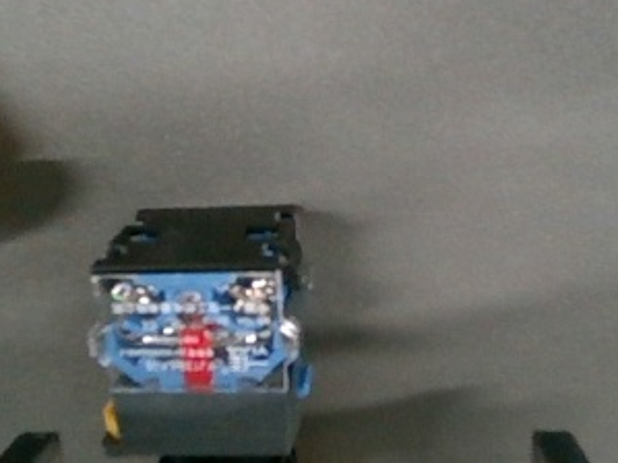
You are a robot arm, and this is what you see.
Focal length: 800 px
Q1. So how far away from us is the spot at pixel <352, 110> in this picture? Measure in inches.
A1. roughly 6.0 in

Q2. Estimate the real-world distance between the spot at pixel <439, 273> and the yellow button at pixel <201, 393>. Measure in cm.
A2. roughly 5.4 cm

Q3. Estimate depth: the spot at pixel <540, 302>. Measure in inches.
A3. roughly 6.6 in

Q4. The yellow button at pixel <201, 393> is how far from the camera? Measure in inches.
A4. roughly 5.8 in

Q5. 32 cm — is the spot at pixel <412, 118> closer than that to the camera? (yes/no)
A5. yes

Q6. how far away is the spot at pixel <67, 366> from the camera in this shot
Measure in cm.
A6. roughly 18.3 cm

